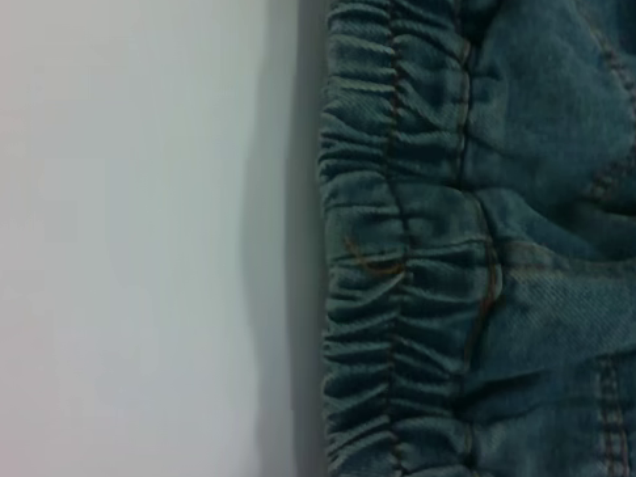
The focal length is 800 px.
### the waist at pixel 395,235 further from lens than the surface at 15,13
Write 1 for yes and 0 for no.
1

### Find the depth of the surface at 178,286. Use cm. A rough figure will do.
about 19 centimetres

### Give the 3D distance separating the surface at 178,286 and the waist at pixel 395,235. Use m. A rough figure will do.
about 0.06 metres

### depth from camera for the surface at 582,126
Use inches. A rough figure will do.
about 9 inches

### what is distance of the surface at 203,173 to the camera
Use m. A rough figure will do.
about 0.19 metres

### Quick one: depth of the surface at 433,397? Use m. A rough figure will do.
about 0.21 metres

